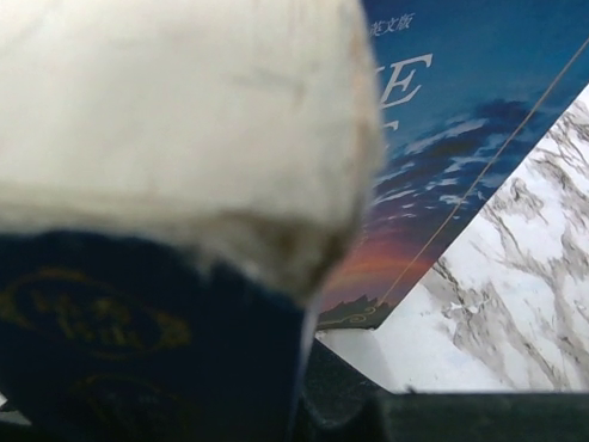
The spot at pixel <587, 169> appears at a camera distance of thirty-six centimetres.
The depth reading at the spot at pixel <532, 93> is thirteen centimetres.
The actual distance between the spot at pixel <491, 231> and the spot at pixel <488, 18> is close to twenty-three centimetres.
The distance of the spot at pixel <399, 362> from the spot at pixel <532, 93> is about sixteen centimetres.
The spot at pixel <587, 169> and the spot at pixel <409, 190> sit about twenty-seven centimetres from each other.
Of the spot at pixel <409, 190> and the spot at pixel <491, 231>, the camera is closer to the spot at pixel <409, 190>.
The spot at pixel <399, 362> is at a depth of twenty-five centimetres.
